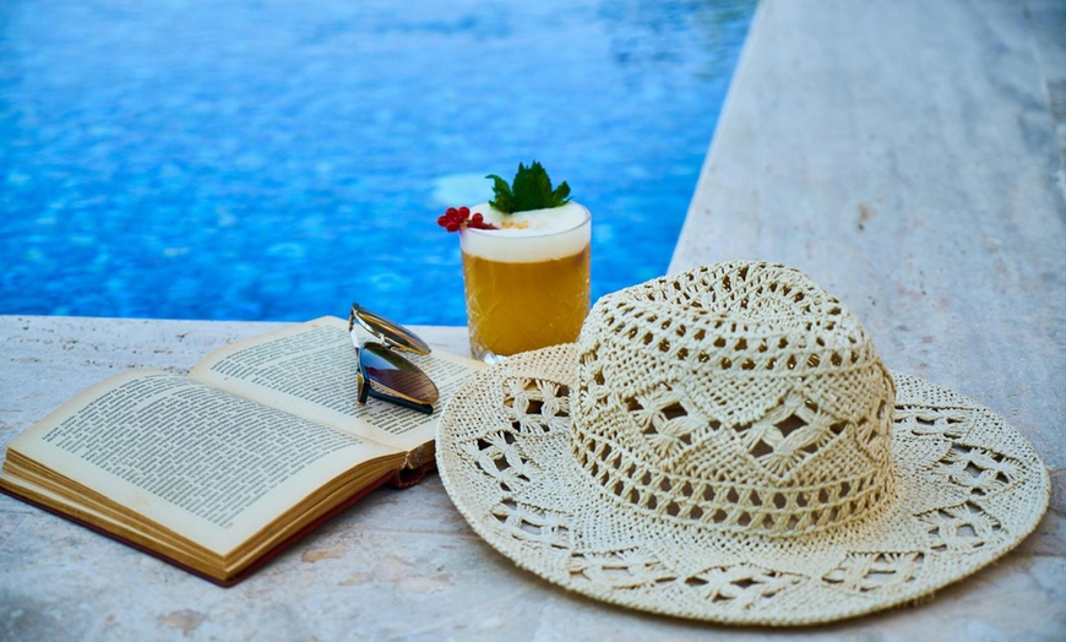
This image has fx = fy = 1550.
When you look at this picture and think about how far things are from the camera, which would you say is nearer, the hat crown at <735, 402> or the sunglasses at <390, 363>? The hat crown
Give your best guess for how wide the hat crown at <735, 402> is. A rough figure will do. 180 mm
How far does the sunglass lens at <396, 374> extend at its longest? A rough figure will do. 60 mm
